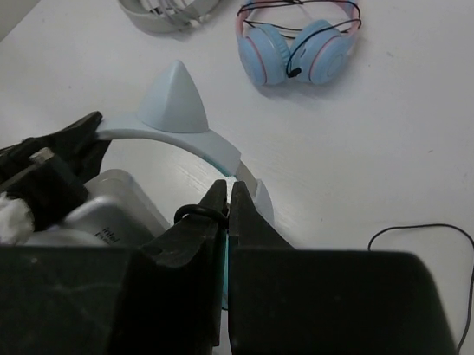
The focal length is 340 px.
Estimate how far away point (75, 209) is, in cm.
11.5
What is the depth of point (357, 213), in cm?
41.1
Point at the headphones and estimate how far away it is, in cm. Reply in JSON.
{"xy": [317, 54], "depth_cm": 42.2}
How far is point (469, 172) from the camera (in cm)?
40.4
